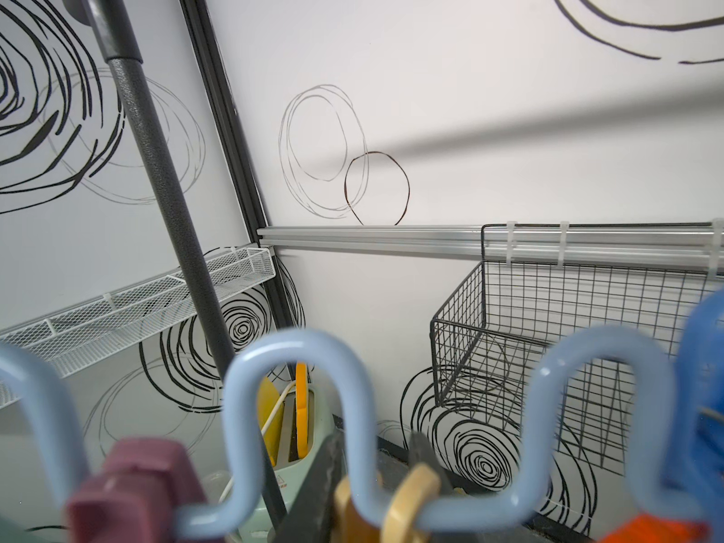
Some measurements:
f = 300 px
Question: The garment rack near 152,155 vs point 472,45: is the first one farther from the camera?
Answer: no

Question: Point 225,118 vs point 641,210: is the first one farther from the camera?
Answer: yes

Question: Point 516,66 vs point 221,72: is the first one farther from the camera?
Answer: no

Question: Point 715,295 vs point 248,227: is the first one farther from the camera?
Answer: no

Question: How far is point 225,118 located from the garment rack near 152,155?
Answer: about 449 mm

